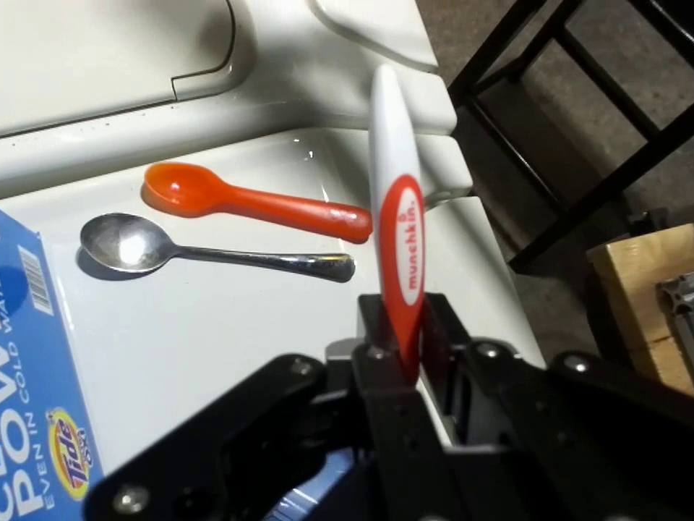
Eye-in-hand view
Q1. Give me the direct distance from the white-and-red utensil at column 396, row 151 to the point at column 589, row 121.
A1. ~1.583 m

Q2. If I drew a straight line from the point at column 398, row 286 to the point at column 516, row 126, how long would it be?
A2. ~1.480 m

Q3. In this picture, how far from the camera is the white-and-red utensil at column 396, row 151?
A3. ~0.151 m

